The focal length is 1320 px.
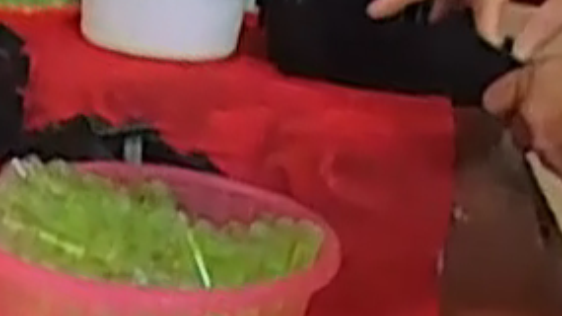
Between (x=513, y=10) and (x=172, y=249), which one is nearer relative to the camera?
(x=172, y=249)

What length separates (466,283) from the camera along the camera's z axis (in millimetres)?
730

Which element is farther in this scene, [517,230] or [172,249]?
[517,230]

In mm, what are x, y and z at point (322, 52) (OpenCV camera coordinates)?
(38, -97, 1213)

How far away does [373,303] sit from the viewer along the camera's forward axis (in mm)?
668

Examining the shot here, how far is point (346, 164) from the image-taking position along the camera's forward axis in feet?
2.894

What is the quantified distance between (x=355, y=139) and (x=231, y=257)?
0.381 m

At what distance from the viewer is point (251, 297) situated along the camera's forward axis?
21.02 inches

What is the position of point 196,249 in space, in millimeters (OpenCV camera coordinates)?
(-37, 40, 575)

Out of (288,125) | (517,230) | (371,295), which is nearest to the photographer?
(371,295)

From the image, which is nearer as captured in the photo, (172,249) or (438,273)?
(172,249)

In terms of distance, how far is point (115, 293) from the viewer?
1.707 feet

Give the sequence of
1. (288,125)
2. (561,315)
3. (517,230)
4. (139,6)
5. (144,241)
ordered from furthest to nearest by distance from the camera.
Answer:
(139,6)
(288,125)
(517,230)
(561,315)
(144,241)

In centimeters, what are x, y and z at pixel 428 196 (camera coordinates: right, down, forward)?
(9.4, 2.4, 86.0)

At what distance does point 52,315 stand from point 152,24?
70.2 cm

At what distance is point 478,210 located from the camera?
0.852 meters

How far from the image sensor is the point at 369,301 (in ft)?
2.188

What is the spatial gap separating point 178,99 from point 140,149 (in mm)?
193

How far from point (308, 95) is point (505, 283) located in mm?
334

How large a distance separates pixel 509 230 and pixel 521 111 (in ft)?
0.283

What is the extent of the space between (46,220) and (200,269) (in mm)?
70

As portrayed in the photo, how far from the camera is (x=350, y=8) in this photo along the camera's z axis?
1128 millimetres

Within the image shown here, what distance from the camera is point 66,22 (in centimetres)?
113.5
